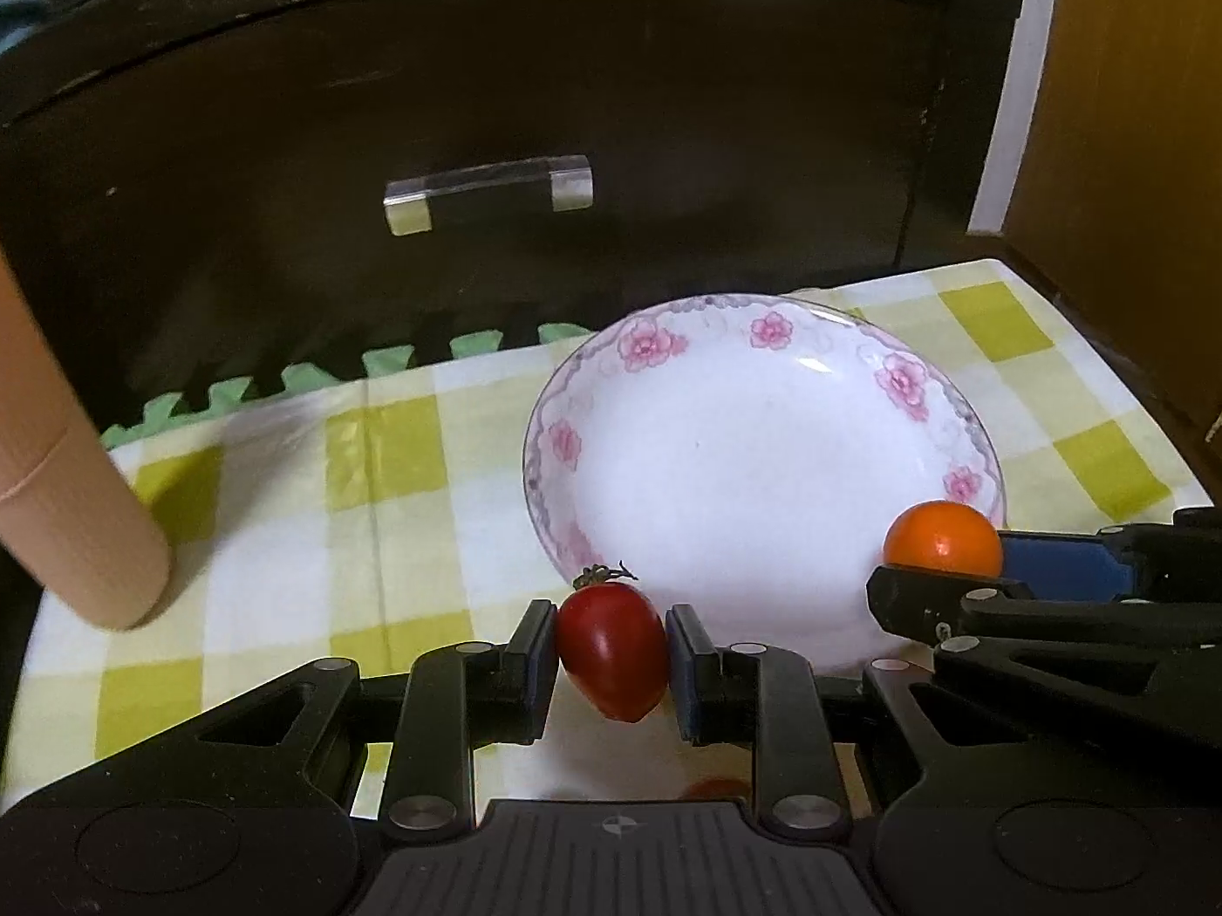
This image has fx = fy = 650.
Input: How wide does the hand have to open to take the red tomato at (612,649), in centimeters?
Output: 2.4
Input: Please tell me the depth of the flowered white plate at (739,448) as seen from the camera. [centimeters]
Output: 26.9
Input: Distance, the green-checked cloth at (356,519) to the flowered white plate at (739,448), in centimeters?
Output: 16.2
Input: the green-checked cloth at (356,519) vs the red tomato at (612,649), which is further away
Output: green-checked cloth
